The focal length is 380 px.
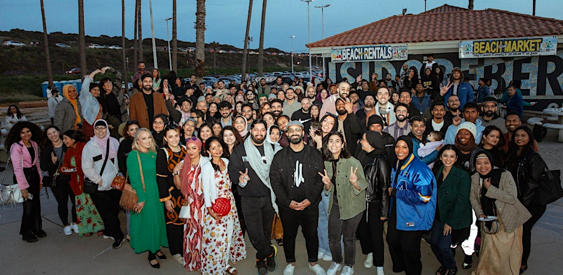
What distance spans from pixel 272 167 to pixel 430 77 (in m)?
8.32

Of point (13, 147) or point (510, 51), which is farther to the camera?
point (510, 51)

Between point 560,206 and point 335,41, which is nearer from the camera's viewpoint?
point 560,206

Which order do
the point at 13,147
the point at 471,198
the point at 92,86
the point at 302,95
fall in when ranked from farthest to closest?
the point at 302,95
the point at 92,86
the point at 13,147
the point at 471,198

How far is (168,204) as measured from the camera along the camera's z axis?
187 inches

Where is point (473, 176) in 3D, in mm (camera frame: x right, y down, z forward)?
(2078, 418, 4148)

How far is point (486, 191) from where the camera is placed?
404cm

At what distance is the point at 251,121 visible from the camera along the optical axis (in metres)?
6.93

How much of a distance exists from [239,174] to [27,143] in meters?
3.54

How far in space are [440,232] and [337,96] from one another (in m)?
4.15

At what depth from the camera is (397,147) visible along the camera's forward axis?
4.20 meters

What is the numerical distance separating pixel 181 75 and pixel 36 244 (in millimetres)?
48795

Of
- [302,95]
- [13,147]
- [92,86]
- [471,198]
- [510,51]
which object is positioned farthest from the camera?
[510,51]

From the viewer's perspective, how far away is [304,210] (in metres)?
4.33

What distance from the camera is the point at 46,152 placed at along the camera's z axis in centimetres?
573

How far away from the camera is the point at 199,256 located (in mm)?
4555

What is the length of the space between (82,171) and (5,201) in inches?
72.4

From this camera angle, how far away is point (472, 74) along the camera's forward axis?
1465cm

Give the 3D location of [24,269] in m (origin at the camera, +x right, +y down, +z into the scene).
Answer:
(-3.30, 1.70, 4.92)

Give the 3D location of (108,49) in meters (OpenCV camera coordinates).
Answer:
(-31.06, -15.77, 68.88)

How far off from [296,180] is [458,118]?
316 centimetres

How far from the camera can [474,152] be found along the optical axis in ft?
14.6

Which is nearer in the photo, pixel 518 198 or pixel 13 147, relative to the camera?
pixel 518 198
